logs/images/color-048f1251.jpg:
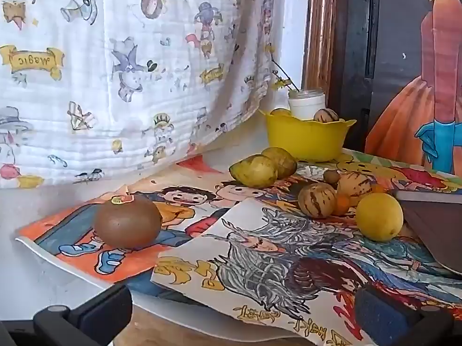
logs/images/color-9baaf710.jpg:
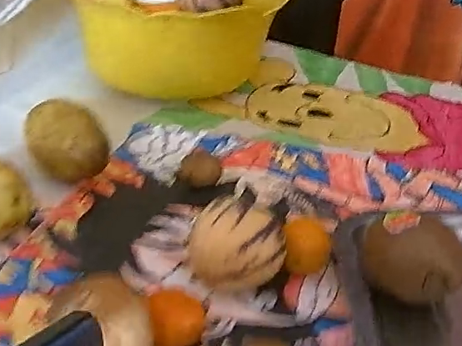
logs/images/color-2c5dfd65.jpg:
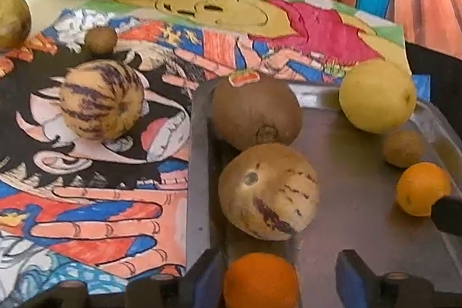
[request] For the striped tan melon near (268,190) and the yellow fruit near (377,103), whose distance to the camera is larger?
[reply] the yellow fruit
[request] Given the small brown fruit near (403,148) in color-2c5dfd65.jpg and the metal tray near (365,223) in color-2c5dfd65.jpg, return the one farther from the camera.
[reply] the small brown fruit
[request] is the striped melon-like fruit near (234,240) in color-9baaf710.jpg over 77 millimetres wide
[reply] no
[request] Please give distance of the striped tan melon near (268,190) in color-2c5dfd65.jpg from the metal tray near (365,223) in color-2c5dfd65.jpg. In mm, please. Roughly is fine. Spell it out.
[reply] seventy-six millimetres
